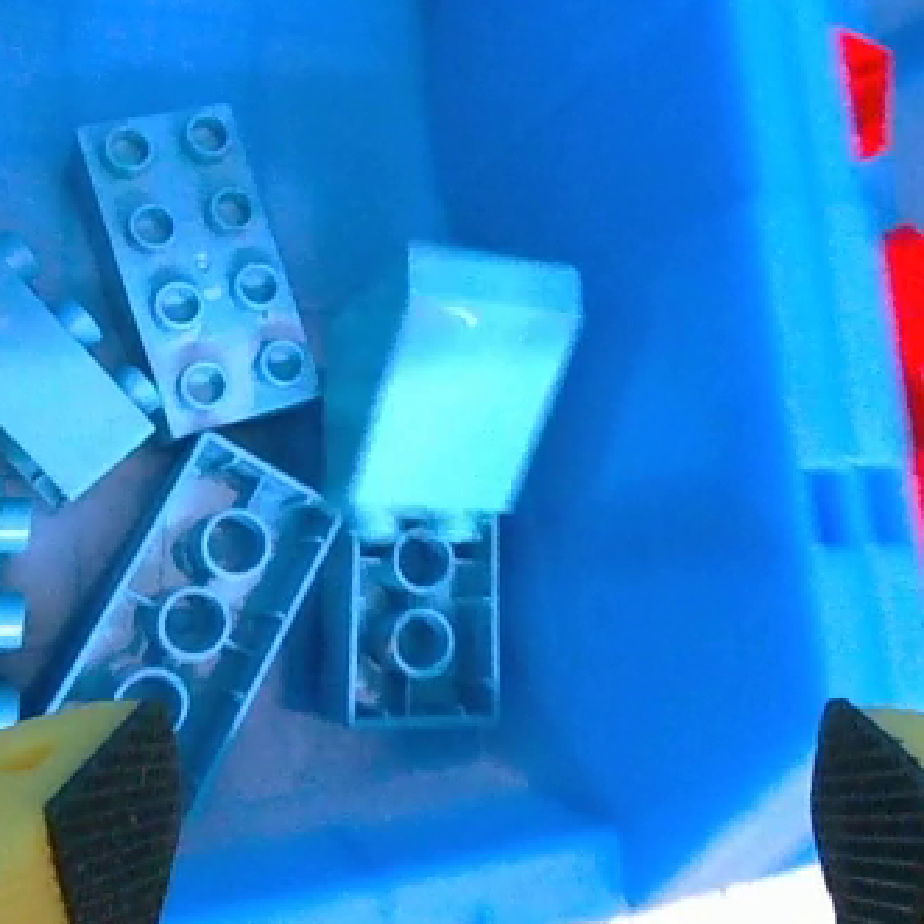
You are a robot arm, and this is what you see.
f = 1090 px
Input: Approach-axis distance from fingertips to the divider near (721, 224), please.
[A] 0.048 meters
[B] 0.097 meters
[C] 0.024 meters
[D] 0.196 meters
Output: [B] 0.097 meters
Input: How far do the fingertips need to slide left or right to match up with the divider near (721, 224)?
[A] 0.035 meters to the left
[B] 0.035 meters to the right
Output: [B] 0.035 meters to the right
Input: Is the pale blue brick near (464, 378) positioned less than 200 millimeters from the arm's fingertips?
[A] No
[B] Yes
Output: [B] Yes
